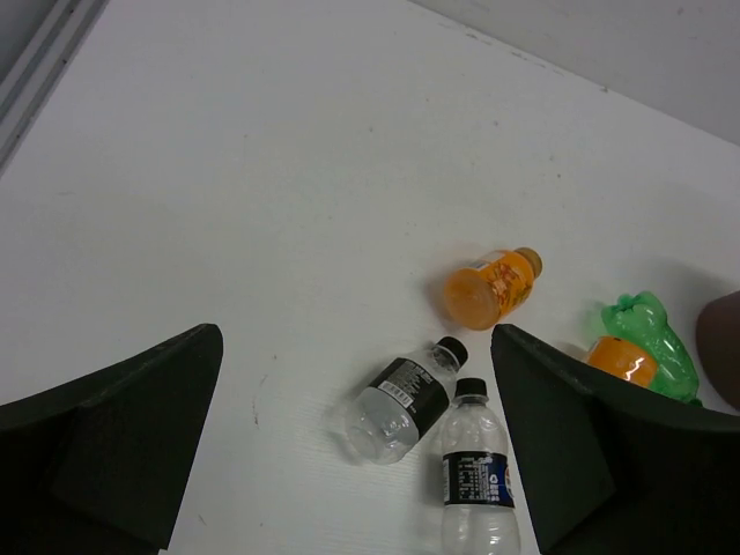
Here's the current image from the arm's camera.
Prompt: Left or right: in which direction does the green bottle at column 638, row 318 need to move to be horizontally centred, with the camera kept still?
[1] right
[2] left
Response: 2

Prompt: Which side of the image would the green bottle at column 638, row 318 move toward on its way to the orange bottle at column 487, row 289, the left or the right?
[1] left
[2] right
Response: 1

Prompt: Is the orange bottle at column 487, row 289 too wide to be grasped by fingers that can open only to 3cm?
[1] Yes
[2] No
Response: 1

